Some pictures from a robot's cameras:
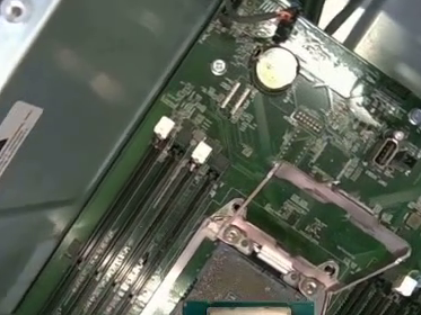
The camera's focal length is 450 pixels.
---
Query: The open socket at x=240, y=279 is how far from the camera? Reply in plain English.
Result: The z-distance from the camera to the open socket at x=240, y=279 is 0.217 m.
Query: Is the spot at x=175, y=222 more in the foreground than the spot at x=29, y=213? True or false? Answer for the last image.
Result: false
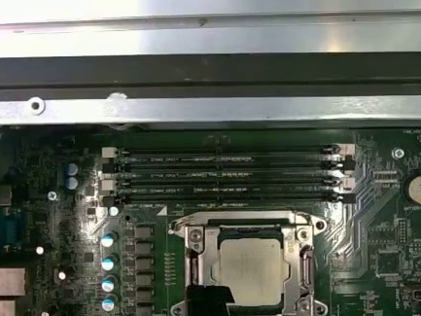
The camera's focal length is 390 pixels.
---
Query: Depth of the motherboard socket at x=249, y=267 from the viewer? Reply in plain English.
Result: From where the picture was taken, the motherboard socket at x=249, y=267 is about 0.251 m away.
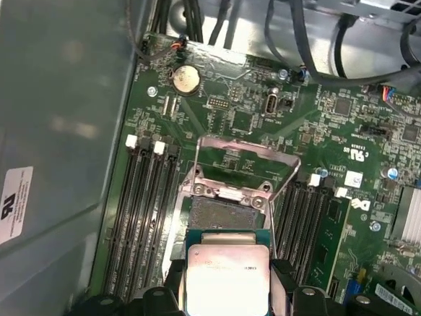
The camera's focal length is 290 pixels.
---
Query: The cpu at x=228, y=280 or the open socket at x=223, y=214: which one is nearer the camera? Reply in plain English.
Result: When the cpu at x=228, y=280 and the open socket at x=223, y=214 are compared by distance to the camera, the closer is the cpu.
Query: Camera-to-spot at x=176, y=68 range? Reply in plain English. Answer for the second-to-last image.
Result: The distance between the lens and the spot at x=176, y=68 is 0.105 m.
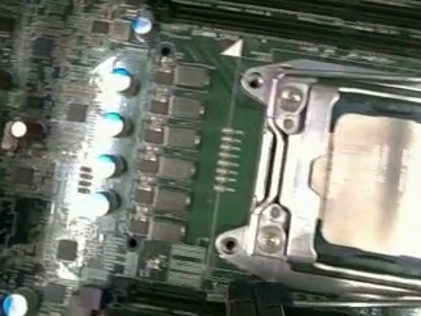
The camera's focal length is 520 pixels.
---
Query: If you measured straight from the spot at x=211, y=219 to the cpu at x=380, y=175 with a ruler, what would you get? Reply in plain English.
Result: The Euclidean distance from the spot at x=211, y=219 to the cpu at x=380, y=175 measures 0.058 m.
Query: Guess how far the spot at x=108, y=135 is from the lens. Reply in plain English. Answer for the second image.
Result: In camera coordinates, the spot at x=108, y=135 has a depth of 0.255 m.
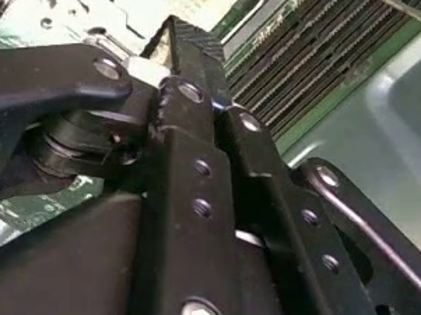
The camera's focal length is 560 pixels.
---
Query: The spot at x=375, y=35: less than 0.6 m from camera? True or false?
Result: true
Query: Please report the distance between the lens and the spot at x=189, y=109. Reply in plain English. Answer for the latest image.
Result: The depth of the spot at x=189, y=109 is 0.125 m.
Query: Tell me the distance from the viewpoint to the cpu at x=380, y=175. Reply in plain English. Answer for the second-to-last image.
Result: From where the picture was taken, the cpu at x=380, y=175 is about 0.169 m away.
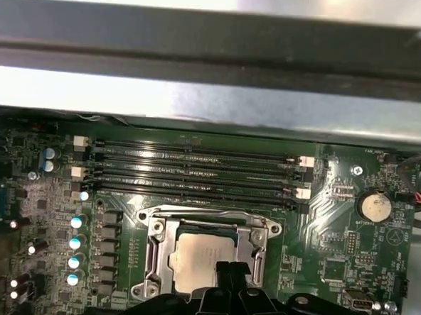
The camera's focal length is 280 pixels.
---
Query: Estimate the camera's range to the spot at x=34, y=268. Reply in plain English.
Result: In camera coordinates, the spot at x=34, y=268 has a depth of 0.207 m.
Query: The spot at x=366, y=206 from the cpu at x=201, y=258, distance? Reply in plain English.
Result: The 3D distance between the spot at x=366, y=206 and the cpu at x=201, y=258 comes to 0.120 m.
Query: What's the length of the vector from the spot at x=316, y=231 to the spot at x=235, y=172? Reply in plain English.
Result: A straight line from the spot at x=316, y=231 to the spot at x=235, y=172 would be 0.072 m long.
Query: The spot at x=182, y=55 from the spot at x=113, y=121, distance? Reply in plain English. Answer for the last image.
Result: The distance separating the spot at x=182, y=55 and the spot at x=113, y=121 is roughly 0.167 m.
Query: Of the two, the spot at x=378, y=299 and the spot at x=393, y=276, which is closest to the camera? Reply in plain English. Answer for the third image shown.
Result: Comparing the spot at x=378, y=299 with the spot at x=393, y=276, the nearer to the camera is the spot at x=378, y=299.
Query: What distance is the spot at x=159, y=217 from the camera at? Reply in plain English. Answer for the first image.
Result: Along the camera's viewing axis, the spot at x=159, y=217 is 0.219 m out.
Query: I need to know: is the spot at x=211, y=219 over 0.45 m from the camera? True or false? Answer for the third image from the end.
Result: false
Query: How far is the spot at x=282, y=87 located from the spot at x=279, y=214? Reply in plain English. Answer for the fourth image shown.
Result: As the crow flies, the spot at x=282, y=87 to the spot at x=279, y=214 is 0.043 m.
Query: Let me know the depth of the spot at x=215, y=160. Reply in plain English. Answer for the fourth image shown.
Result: The range from the camera to the spot at x=215, y=160 is 0.179 m.
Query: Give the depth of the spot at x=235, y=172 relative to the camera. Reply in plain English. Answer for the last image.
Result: From the look of it, the spot at x=235, y=172 is 0.198 m from the camera.
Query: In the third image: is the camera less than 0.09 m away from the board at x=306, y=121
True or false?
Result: false
